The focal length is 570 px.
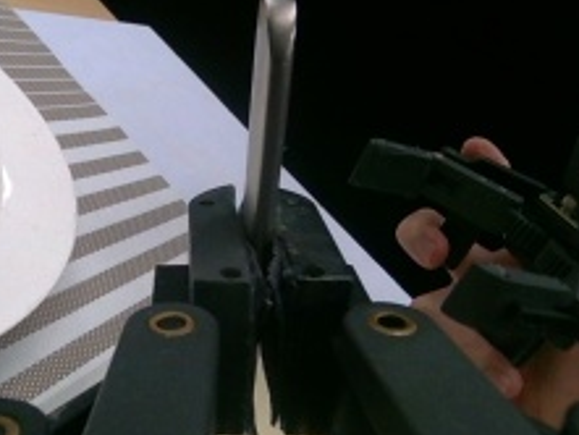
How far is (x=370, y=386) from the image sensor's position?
68 mm

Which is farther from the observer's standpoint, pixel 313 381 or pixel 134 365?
pixel 313 381

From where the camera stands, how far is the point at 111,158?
35.0 centimetres

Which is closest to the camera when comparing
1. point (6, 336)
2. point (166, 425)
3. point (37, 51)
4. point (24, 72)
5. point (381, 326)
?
point (166, 425)

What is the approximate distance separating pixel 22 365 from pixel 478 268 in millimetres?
171

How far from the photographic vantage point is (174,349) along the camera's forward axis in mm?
67

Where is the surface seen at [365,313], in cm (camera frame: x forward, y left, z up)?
(7.8, -1.0, -1.3)

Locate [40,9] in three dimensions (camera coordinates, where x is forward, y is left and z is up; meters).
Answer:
(0.466, 0.215, 0.182)

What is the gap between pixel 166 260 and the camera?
0.317 metres

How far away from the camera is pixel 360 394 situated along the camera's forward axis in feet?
0.232

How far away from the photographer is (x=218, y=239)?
0.093 m

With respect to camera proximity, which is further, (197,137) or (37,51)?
(197,137)

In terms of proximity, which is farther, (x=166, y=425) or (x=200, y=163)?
(x=200, y=163)

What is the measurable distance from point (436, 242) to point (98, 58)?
293 millimetres

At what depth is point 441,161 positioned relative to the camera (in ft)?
0.981

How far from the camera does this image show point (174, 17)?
120.8 cm

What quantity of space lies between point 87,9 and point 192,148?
21.9 centimetres

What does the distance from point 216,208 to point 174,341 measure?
42 millimetres

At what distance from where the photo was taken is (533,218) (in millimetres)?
285

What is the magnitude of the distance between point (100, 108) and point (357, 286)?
0.342 metres

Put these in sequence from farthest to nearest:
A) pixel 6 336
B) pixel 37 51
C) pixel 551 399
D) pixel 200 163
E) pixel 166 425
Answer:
pixel 200 163, pixel 37 51, pixel 551 399, pixel 6 336, pixel 166 425

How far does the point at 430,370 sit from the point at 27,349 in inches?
7.48

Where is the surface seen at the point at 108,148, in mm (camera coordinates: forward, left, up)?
(356, 117, 45)
